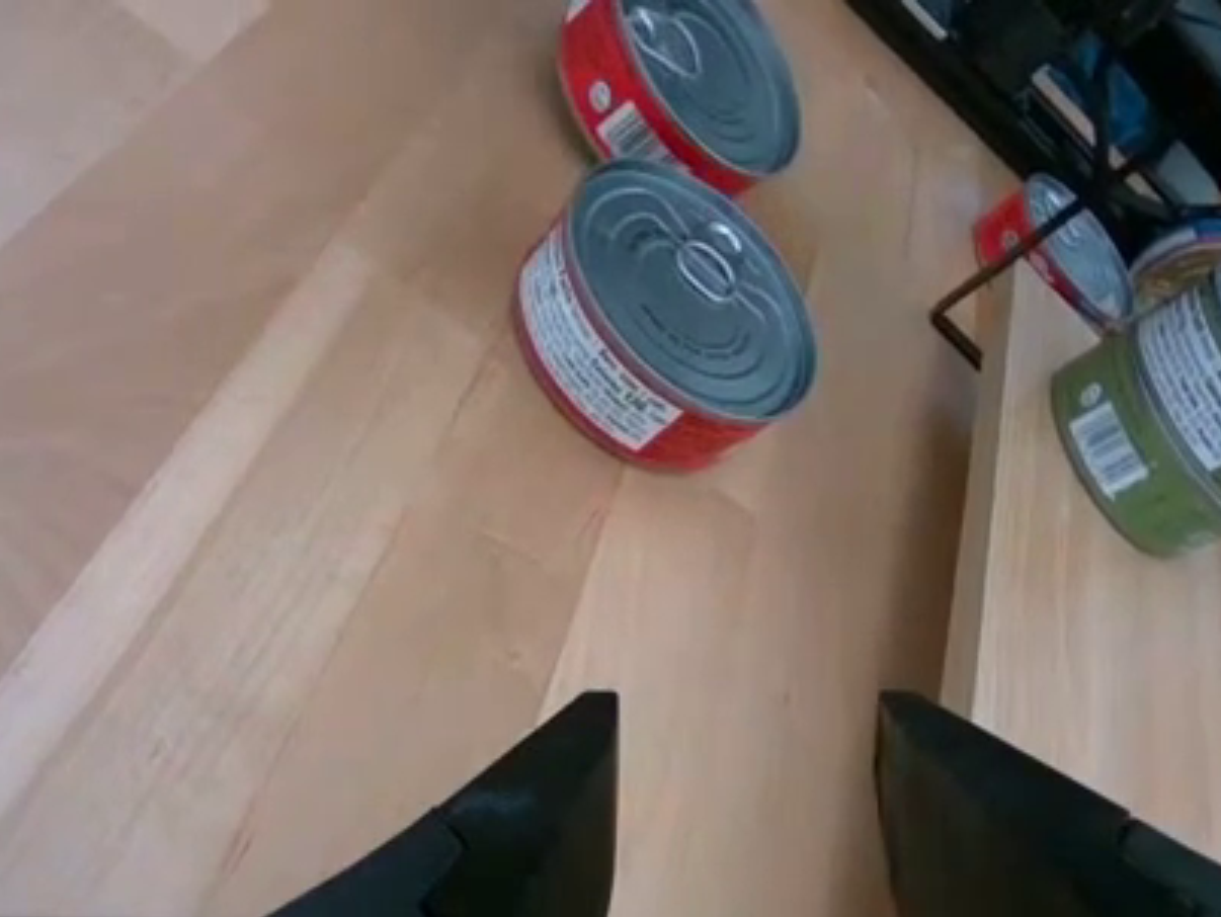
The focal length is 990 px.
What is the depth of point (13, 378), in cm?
18.6
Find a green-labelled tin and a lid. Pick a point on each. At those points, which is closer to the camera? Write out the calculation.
Green-labelled tin: at (1210, 435), depth ≈ 31.8 cm
Lid: at (690, 289), depth ≈ 27.3 cm
Compare the depths: 27.3 < 31.8
Answer: lid
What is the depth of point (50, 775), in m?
0.164
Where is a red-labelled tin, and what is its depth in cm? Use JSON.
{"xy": [675, 77], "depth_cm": 31.9}
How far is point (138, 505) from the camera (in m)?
0.191
